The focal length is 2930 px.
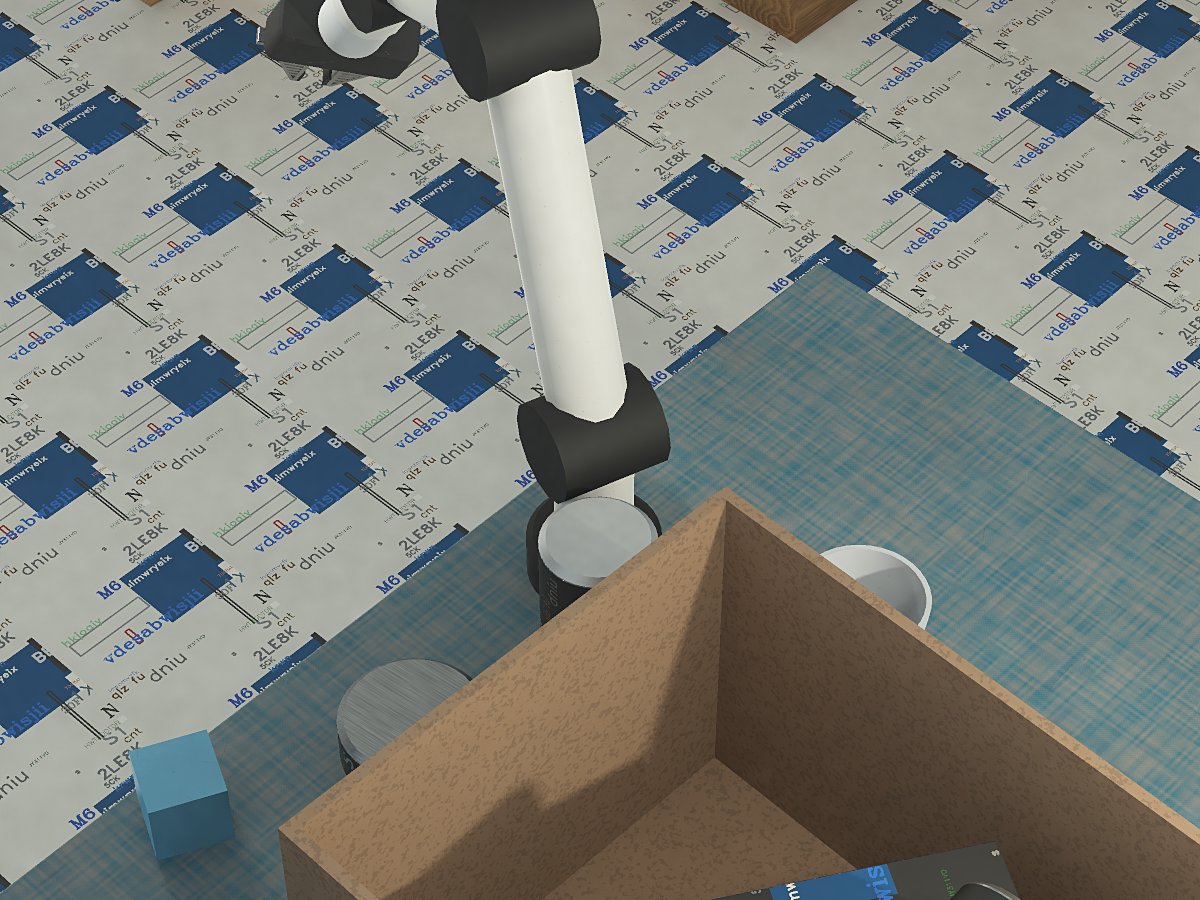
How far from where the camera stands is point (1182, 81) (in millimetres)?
3008

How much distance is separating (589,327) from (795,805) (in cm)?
28.5

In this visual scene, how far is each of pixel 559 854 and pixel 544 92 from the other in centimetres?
40.5

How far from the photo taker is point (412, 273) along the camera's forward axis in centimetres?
281.7

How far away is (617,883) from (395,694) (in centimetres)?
16.5

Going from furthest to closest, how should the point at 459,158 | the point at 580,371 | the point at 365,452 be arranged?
the point at 459,158 → the point at 365,452 → the point at 580,371

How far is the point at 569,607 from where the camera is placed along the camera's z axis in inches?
56.71

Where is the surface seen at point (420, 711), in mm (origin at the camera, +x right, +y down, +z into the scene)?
(-100, 145, 1629)

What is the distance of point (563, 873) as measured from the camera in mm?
1585

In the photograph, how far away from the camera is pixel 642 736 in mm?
1565

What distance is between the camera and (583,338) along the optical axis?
1602 mm

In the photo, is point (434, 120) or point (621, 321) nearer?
point (621, 321)

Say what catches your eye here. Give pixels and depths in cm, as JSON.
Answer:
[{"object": "block", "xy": [182, 794], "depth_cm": 158.0}]

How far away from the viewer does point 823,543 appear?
1.76 m

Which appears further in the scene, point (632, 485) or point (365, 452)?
point (365, 452)

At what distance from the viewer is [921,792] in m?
1.50

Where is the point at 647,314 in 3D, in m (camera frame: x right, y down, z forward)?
(0.045, -0.128, 2.779)

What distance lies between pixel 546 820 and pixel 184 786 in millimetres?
203
